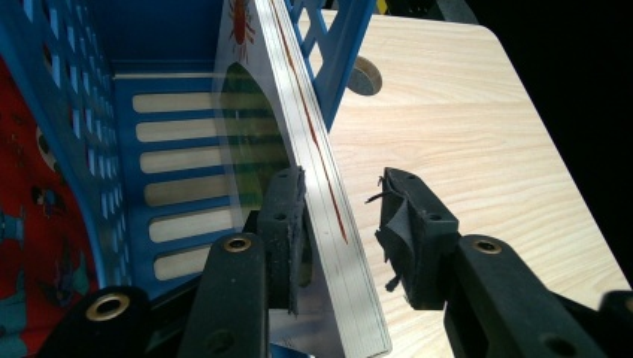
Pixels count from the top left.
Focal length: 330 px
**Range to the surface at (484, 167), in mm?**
Roughly 336 millimetres

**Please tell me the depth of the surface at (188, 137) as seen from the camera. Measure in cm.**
Roughly 23.8 centimetres

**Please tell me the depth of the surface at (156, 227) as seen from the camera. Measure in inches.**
Roughly 8.2 inches

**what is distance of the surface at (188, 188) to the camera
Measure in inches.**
Roughly 8.8 inches

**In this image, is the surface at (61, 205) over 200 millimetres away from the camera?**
No

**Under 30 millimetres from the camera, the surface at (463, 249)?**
No

